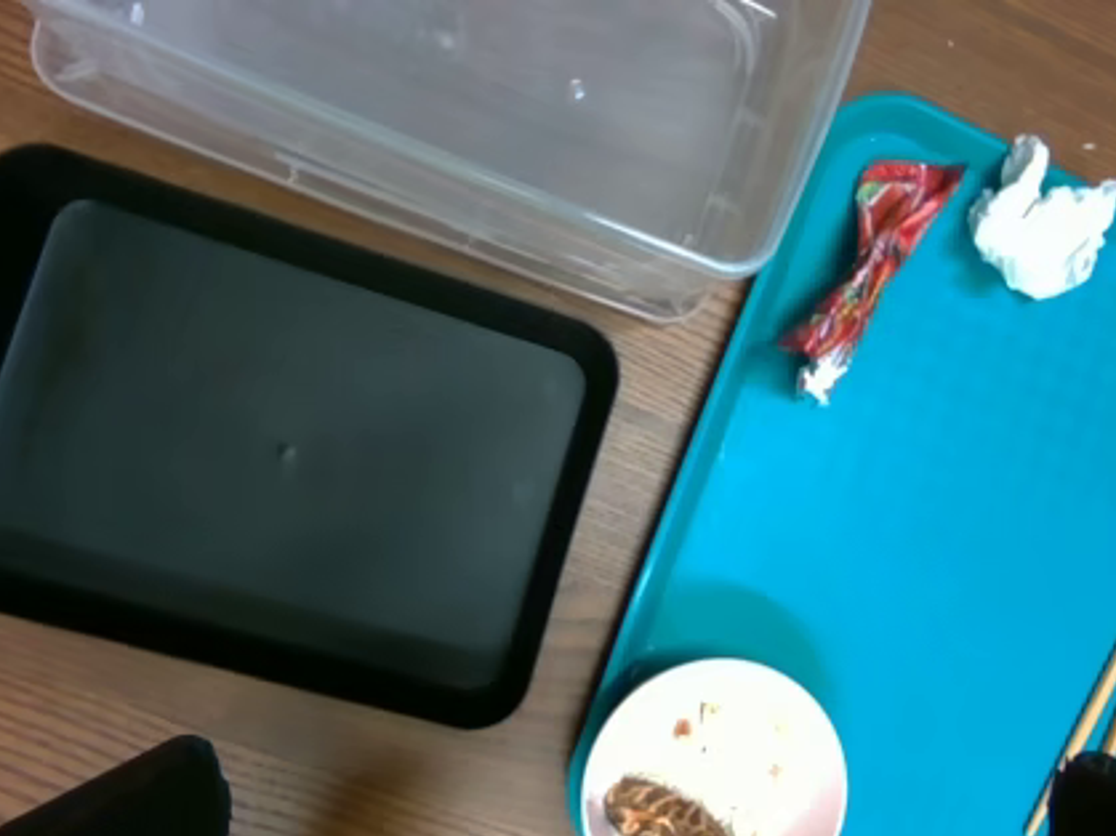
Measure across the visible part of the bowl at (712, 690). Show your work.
Physical span ≈ 12.1 cm
Opposite edges: (581, 796), (845, 796)
Span in the image = 845 - 581 = 264 px
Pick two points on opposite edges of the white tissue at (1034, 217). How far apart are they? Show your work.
Physical span ≈ 6.6 cm
Opposite edges: (984, 191), (1097, 251)
Span in the image = √((1097 - 984)² + (251 - 191)²) = 128 px
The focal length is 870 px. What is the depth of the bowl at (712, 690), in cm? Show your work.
Depth = focal length · physical span / span in the image = 870 · 12.1 / 264 = 39.9 cm
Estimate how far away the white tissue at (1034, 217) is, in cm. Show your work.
Depth = focal length · physical span / span in the image = 870 · 6.6 / 128 = 44.9 cm
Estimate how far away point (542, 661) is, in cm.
41.3
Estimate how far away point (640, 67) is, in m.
0.424
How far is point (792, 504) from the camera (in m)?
0.436
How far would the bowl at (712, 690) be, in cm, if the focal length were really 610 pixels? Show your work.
Depth = focal length · physical span / span in the image = 610 · 12.1 / 264 = 28.0 cm
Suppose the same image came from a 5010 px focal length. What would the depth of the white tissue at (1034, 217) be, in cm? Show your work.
Depth = focal length · physical span / span in the image = 5010 · 6.6 / 128 = 258.3 cm
